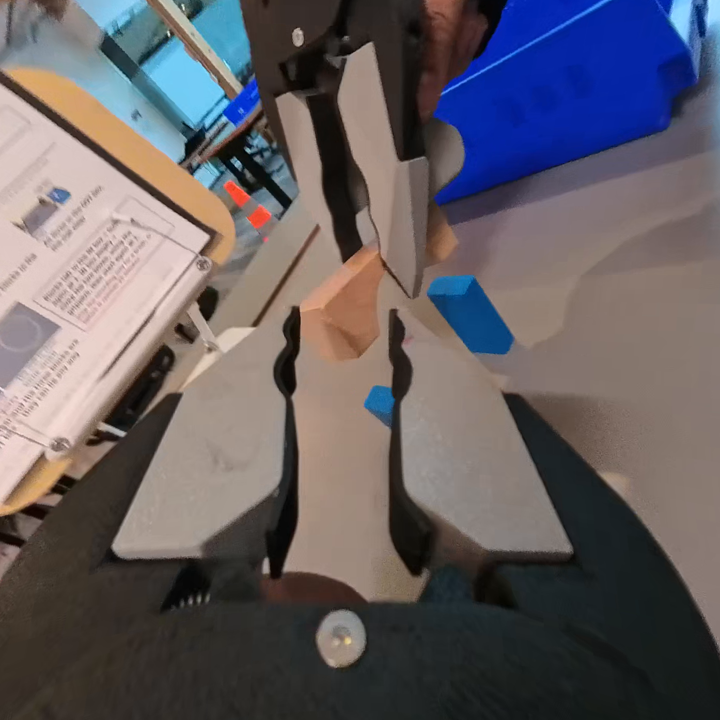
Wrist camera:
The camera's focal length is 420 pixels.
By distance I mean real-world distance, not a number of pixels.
Measured point to point, pixel 341,69 and pixel 454,420 are 15.9 centimetres apart.
Measured point to point, pixel 15,483 and pixel 200,574 are 35.2 centimetres apart.
Measured point to point, pixel 712,17 and pixel 200,553 are 51.6 centimetres apart.
Between pixel 93,666 and pixel 454,420, the one lying at greater depth is pixel 454,420.
Pixel 200,574 sits 6.3 centimetres from the camera.
Seen from the camera, pixel 200,553 lies at a depth of 6.3 centimetres.
Pixel 712,17 sits 33.9 centimetres from the camera.
